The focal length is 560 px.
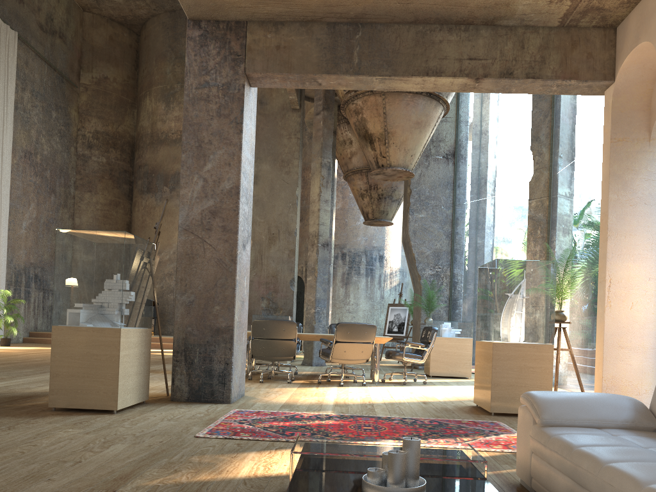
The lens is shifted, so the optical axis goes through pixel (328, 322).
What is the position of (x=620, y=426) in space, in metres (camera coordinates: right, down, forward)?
(1.38, 0.49, 2.66)

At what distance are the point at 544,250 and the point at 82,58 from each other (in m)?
17.8

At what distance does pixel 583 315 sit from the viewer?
26994 mm

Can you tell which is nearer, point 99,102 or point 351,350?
point 351,350

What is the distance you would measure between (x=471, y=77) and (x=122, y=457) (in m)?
4.73

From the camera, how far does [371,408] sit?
225 inches

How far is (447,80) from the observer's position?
18.5 ft

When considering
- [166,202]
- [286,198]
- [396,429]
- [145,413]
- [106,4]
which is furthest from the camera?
[106,4]

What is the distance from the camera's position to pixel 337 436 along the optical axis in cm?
409

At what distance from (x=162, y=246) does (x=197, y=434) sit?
16.5 metres

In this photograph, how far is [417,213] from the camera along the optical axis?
473 inches

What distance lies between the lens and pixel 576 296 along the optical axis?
89.8 ft

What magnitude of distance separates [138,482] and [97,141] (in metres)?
20.1

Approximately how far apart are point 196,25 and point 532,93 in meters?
3.50

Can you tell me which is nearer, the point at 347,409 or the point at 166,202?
the point at 347,409

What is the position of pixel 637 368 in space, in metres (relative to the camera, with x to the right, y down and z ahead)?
(3.04, 0.45, 5.53)

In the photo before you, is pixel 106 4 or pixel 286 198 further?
pixel 106 4

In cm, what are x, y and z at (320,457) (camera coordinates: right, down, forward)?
(-3, 62, 256)

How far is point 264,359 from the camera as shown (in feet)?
25.9

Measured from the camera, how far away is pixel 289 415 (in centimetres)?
498

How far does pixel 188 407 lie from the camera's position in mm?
5293

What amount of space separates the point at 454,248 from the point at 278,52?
21.0 meters

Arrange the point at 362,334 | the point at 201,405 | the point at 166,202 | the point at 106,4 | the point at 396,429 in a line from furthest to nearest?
the point at 106,4
the point at 362,334
the point at 166,202
the point at 201,405
the point at 396,429
